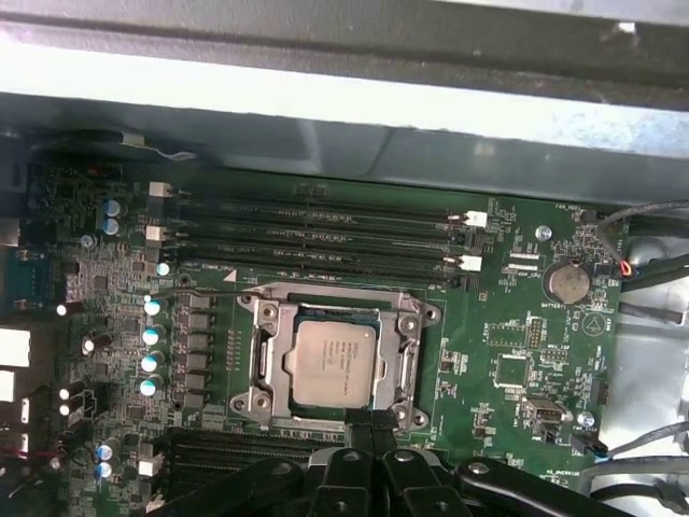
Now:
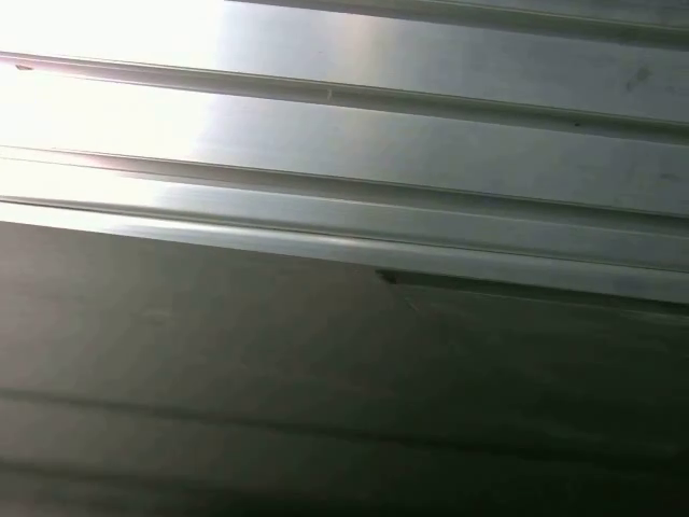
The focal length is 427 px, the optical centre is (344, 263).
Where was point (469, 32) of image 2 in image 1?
out of view
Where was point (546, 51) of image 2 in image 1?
out of view
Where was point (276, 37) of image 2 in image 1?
out of view
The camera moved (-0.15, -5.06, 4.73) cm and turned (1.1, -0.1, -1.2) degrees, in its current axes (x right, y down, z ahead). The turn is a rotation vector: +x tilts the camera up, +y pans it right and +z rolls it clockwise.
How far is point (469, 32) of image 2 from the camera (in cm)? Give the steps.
In image 1: out of view, so can't triangulate
Depth ≈ 18.5 cm
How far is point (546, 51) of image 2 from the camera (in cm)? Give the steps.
In image 1: out of view, so can't triangulate
Depth ≈ 18.5 cm
